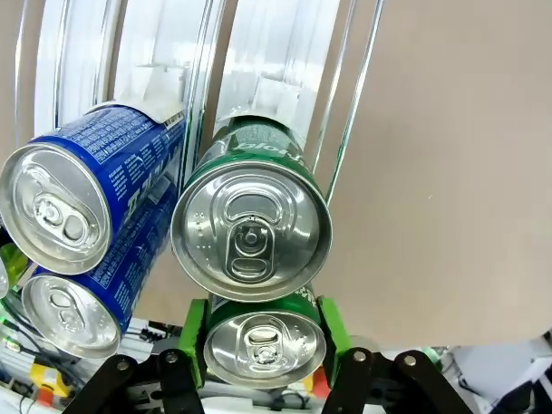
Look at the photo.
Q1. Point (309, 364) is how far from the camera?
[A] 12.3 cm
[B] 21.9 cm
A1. [A]

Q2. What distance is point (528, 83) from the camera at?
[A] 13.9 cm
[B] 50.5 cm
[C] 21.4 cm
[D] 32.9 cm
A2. [C]

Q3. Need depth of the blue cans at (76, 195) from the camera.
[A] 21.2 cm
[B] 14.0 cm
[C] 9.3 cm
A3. [C]

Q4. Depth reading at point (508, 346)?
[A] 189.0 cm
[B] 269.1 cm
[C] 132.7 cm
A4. [C]

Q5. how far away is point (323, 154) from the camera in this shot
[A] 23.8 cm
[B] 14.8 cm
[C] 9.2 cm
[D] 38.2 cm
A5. [A]

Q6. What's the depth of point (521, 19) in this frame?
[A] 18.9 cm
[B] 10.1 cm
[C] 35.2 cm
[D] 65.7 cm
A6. [A]

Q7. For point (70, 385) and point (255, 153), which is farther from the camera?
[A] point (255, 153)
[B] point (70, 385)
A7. [B]

